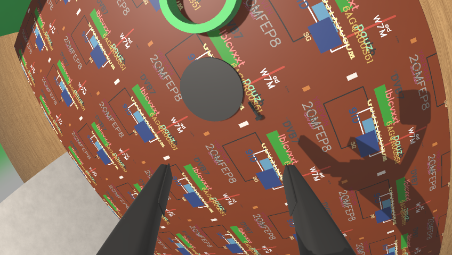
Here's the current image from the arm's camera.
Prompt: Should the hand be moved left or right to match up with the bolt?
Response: right

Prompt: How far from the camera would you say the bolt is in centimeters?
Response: 28.1

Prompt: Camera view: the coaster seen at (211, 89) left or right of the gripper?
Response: left

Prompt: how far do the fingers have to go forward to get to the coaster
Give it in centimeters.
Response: 16.7

